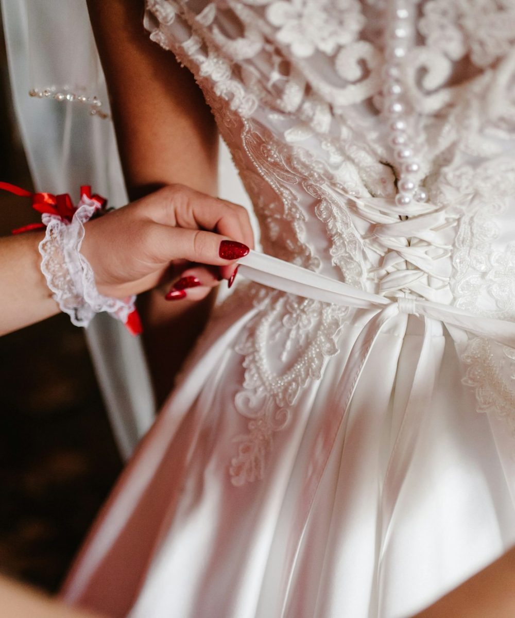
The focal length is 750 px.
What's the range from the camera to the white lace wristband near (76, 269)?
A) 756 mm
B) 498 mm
B) 498 mm
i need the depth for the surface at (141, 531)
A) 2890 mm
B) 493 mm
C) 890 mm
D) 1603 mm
B) 493 mm
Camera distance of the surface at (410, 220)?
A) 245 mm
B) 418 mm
B) 418 mm
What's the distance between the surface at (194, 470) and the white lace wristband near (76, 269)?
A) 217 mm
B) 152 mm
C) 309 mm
B) 152 mm
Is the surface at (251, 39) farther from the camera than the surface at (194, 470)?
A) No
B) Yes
A) No
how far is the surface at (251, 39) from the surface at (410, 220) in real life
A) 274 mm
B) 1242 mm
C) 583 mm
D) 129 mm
D) 129 mm
